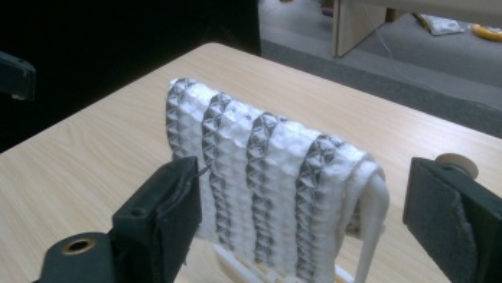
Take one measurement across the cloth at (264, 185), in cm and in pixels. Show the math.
True size: about 14.2 cm
Edges: (169, 142), (365, 231)
Apparent size = sqrt((365 - 169)^2 + (231 - 142)^2) = 215 px
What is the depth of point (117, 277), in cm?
6.1
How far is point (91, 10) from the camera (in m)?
1.031
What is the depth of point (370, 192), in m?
0.148
